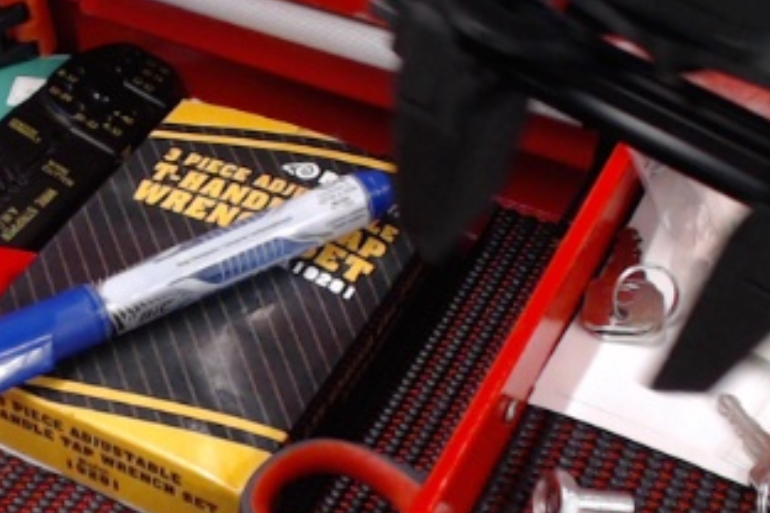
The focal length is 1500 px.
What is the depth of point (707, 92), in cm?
23.8
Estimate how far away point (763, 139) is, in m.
0.231
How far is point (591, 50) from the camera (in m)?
0.242
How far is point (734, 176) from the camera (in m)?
0.233
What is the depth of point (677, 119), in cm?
23.4
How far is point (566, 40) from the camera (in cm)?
24.4
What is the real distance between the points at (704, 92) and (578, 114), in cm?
2.0
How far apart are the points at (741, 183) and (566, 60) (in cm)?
3.4
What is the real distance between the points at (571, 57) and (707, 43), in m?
0.029
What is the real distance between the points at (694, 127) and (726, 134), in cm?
0.5
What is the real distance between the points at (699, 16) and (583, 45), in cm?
3.1
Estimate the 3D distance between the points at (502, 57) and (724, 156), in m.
0.039
